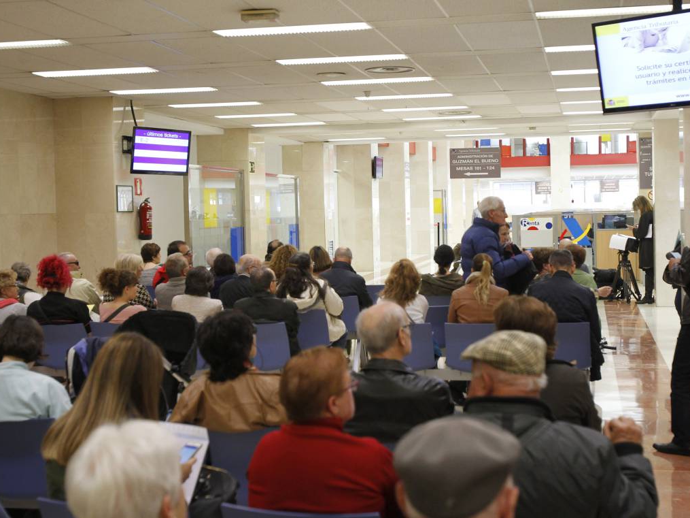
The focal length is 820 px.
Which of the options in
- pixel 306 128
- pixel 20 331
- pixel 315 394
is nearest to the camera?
pixel 315 394

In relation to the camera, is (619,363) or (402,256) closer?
(619,363)

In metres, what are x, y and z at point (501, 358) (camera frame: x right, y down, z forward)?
(0.40, 0.26, 2.11)

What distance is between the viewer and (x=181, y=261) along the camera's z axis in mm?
6935

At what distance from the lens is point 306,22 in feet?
22.4

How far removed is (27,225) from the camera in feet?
34.8

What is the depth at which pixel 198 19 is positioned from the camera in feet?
21.8

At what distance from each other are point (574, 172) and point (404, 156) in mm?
21070

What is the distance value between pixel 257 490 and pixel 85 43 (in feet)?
20.5

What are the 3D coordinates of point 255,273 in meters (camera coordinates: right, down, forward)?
(-0.62, 0.10, 5.65)

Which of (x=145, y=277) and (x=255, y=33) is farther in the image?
(x=145, y=277)

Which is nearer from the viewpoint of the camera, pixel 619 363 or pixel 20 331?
pixel 20 331

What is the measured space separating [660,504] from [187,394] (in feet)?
8.69

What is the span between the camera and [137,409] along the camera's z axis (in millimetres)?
2484

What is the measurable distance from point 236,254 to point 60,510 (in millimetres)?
13432

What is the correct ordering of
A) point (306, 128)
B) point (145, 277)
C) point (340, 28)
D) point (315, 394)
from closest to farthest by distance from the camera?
1. point (315, 394)
2. point (340, 28)
3. point (145, 277)
4. point (306, 128)

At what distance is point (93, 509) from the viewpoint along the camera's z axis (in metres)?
1.40

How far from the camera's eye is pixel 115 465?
141 centimetres

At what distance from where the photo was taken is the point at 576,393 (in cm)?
293

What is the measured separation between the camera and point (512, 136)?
18322mm

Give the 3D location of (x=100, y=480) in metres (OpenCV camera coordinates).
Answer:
(-0.41, 0.38, 1.39)

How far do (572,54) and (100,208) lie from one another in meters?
6.39

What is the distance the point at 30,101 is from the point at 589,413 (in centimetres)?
949
